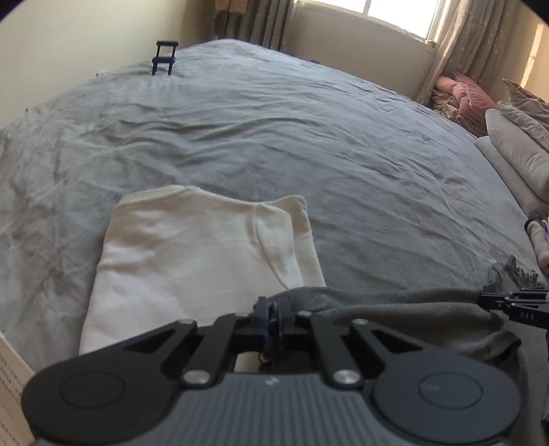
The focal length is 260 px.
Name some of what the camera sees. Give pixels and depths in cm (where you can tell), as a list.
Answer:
- paper sheet (10,388)
- folded cream garment (192,254): 21.3 cm
- small black stand (165,57): 62.3 cm
- grey bed (275,137): 41.0 cm

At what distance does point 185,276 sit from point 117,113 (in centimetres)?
42.5

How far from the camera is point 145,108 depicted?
42.4cm

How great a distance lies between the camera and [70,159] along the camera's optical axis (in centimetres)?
29.1

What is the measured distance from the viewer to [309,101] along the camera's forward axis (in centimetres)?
61.1

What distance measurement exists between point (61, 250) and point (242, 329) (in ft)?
0.720

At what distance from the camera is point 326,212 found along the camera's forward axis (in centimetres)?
30.7

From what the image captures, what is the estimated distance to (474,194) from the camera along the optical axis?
1.615 feet

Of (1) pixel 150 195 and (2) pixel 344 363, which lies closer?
(2) pixel 344 363

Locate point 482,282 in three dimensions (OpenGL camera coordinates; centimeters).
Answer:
(31.8, -6.2, -28.4)

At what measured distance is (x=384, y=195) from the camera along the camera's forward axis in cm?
36.6

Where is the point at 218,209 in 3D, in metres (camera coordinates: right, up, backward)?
(-0.051, 0.032, -0.248)

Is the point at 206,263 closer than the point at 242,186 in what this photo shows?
Yes

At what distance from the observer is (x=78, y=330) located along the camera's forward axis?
15.2cm

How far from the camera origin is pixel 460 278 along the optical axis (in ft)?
0.920

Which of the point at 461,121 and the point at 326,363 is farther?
the point at 461,121

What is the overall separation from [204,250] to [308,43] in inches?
99.07

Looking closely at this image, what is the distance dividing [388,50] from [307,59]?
795mm
